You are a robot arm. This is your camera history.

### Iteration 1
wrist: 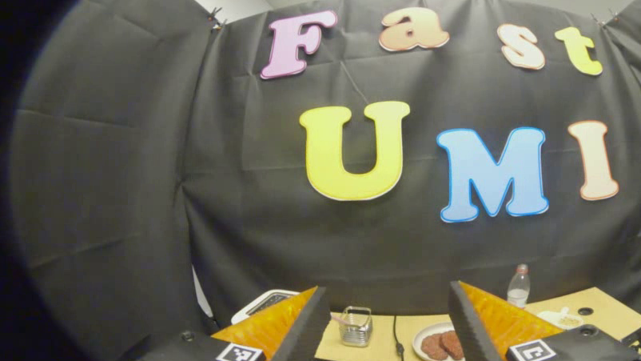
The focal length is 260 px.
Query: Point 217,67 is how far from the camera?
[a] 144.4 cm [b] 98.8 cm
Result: b
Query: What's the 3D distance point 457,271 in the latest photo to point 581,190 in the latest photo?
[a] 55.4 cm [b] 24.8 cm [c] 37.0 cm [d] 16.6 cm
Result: a
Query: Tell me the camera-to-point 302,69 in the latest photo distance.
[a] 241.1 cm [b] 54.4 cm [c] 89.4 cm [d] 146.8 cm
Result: c

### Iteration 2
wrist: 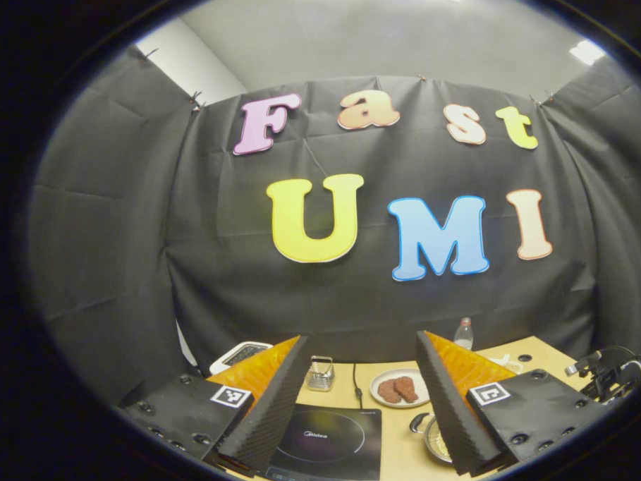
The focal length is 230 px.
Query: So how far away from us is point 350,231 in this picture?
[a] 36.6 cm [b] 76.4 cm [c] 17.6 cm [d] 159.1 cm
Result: b
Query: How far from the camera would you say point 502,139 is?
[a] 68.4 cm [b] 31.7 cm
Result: a
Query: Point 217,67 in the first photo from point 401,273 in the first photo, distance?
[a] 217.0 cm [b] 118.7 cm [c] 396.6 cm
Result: b

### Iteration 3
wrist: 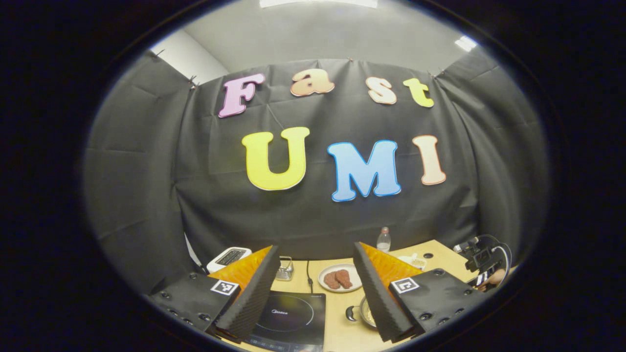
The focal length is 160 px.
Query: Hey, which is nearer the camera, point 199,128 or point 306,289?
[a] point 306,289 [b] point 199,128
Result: a
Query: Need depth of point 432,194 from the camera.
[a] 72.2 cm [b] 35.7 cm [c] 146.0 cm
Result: a
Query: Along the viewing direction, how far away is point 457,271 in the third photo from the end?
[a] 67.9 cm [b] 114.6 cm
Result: a

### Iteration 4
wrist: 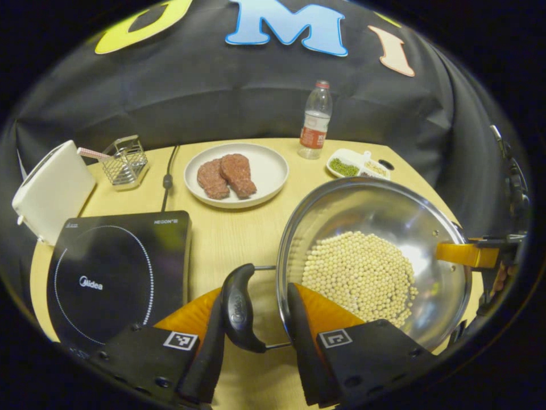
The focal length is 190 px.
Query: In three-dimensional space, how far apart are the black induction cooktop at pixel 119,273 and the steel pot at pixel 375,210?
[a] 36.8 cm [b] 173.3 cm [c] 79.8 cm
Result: a
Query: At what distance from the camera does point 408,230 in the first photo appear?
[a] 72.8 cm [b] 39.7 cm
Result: a
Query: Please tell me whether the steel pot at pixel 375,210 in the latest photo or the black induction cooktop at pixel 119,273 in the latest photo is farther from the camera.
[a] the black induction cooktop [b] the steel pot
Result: b
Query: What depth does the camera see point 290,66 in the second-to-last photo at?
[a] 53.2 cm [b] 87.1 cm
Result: b
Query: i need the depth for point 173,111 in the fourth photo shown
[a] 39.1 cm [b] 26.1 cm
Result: a
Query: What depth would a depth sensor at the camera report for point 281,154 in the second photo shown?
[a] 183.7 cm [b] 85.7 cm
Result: b
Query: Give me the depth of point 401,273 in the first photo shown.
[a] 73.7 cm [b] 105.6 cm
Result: a
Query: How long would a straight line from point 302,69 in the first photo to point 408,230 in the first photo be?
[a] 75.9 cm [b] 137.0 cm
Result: a
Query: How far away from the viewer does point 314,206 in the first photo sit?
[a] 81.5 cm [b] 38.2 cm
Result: a
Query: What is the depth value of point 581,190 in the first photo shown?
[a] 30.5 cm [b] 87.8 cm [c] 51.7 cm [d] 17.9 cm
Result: c
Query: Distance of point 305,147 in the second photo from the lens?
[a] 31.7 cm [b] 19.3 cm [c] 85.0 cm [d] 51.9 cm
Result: c
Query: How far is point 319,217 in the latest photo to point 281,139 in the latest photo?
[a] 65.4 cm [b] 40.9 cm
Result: b
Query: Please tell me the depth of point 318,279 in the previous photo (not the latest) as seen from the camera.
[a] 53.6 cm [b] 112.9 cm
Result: a
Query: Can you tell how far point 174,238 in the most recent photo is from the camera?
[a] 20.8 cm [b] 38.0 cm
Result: a
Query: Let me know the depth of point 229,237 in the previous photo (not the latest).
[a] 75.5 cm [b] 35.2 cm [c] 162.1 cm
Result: a
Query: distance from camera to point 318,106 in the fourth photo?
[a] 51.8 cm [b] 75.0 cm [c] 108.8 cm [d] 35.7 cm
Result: d
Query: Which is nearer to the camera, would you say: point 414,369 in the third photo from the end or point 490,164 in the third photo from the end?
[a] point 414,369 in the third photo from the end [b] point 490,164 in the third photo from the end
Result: a
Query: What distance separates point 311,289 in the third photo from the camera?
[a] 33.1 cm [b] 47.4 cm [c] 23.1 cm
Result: b
